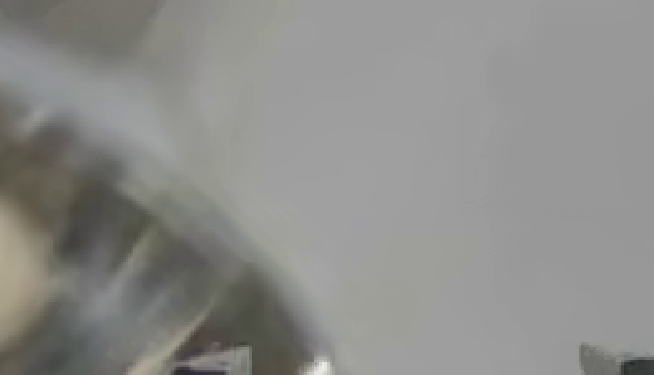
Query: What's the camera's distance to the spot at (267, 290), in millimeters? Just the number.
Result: 394
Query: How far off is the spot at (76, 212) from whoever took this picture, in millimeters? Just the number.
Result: 396
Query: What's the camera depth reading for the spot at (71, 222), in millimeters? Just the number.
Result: 398
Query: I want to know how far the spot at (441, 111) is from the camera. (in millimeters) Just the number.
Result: 673
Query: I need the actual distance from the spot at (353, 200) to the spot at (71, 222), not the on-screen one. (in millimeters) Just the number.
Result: 352
